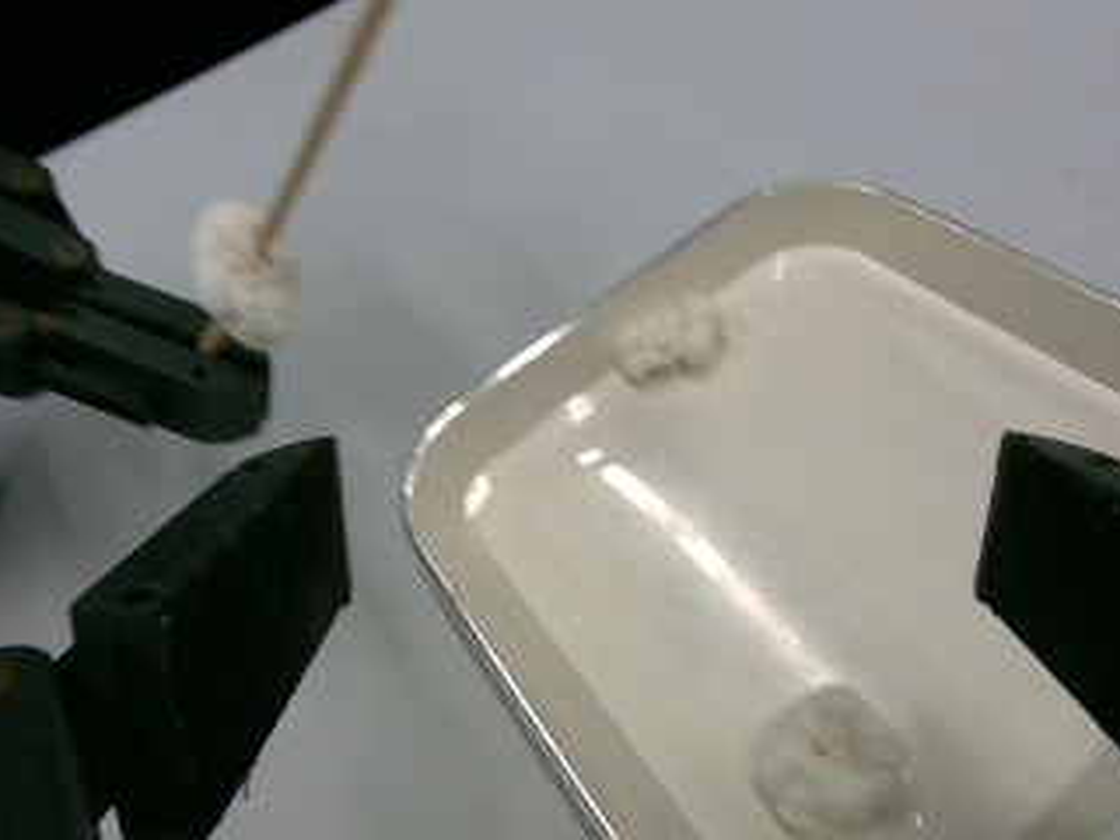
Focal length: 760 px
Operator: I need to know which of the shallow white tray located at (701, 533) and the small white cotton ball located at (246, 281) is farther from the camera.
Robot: the shallow white tray
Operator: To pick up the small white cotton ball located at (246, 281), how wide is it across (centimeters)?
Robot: 1.7 centimeters
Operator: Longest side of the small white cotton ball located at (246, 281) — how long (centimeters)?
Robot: 2.4 centimeters
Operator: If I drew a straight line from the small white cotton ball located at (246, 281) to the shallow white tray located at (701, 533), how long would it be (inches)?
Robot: 4.2 inches
